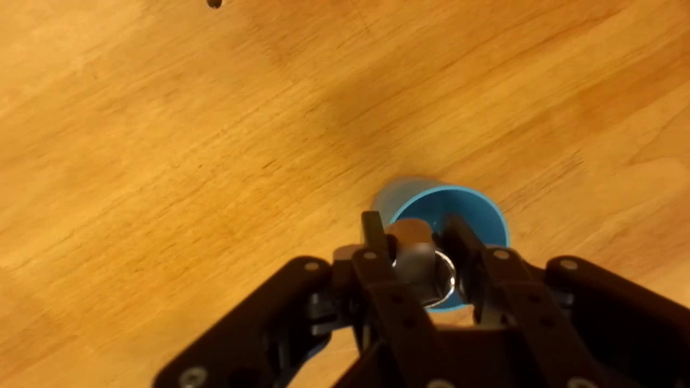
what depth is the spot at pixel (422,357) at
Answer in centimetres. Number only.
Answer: 7.5
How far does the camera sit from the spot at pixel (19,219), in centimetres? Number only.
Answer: 27.8
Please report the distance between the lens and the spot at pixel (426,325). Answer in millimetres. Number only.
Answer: 88
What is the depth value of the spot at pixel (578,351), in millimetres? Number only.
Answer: 77
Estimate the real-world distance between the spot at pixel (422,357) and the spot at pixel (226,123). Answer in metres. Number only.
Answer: 0.240
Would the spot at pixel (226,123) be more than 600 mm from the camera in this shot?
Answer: No.
